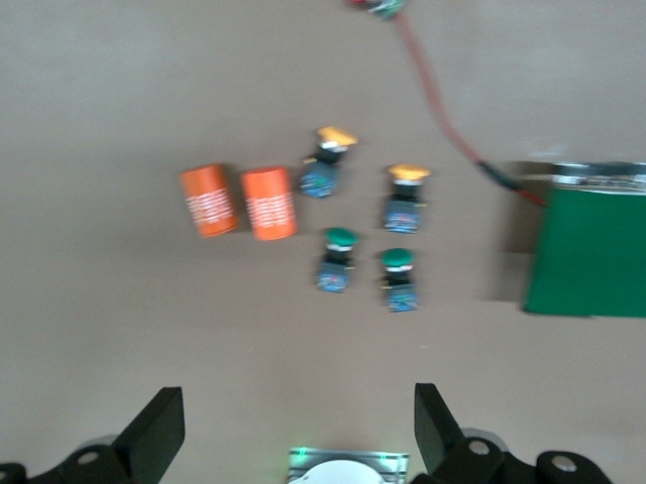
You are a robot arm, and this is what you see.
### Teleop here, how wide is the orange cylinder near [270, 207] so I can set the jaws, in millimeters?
53 mm.

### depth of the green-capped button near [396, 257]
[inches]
19.2 in.

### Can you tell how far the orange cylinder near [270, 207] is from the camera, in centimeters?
45.2 cm.

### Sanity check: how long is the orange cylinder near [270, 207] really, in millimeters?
84 mm.

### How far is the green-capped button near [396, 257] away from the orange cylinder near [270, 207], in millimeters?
167 mm.

